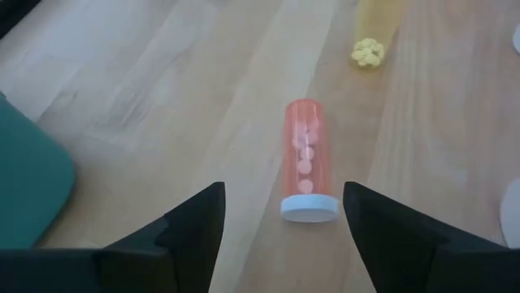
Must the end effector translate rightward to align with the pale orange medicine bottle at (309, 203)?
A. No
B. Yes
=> B. Yes
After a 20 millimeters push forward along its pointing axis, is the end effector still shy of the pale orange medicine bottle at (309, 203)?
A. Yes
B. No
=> B. No
